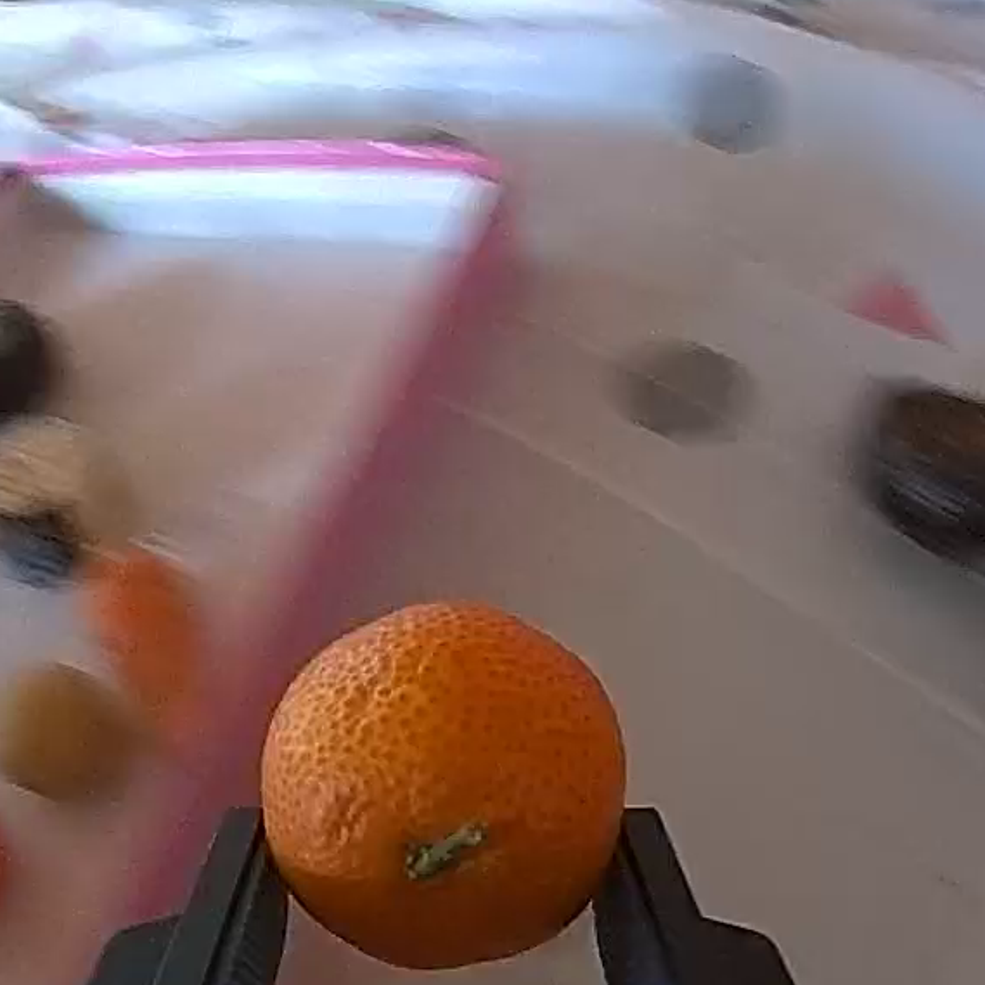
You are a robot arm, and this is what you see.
Assuming they are the same real size, which would fill less of this camera's frame, the orange at (445, 762) or the dark round fruit at (965, 473)?
The dark round fruit

From which side of the photo should a sideways-moving cover start so that the dark round fruit at (965, 473) stays visible longer than the orange at (445, 762), right or left?
Left

If two balls were rolled at equal speed straight from the camera, one to the dark round fruit at (965, 473) and one to the orange at (445, 762), which object would be hit first, the dark round fruit at (965, 473) or the orange at (445, 762)?
The orange

Splitting the image with a vertical line between the dark round fruit at (965, 473) and the orange at (445, 762), is the dark round fruit at (965, 473) in the right or left part?
Right

